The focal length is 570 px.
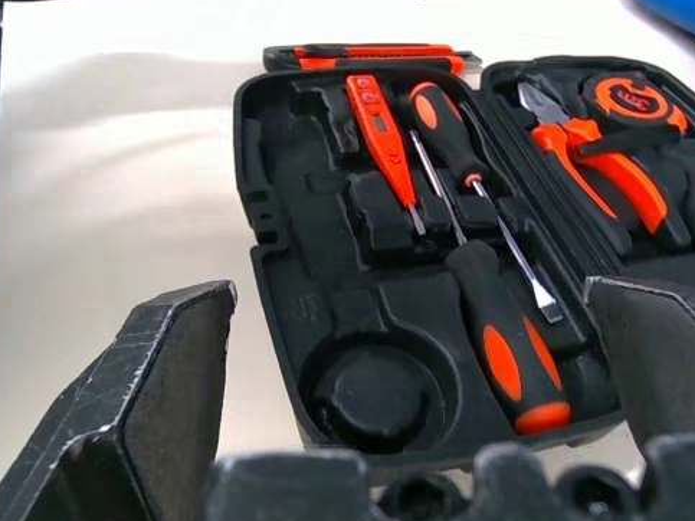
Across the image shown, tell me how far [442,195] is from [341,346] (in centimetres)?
10.3

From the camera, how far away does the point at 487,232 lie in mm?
276

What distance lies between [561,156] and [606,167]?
29mm

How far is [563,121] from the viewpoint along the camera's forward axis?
0.34 meters

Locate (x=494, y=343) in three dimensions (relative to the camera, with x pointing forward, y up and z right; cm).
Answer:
(22.4, -3.3, 5.9)

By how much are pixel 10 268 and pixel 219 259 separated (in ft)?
0.30

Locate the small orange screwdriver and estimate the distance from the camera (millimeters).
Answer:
(383, 134), 310 millimeters

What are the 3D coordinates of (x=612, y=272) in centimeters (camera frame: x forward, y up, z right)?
(25.1, -0.5, 12.0)

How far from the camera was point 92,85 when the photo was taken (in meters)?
0.36

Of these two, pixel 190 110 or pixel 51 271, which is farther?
pixel 190 110

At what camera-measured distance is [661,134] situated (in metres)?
0.32

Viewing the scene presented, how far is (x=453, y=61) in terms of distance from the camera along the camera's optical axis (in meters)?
0.39

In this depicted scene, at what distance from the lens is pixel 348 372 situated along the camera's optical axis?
0.22 m

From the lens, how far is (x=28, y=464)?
5.5 cm

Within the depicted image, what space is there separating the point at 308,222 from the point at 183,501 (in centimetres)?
21.7

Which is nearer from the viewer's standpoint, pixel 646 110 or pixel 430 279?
pixel 430 279

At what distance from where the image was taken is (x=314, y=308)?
237 millimetres

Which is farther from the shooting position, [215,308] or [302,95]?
[302,95]
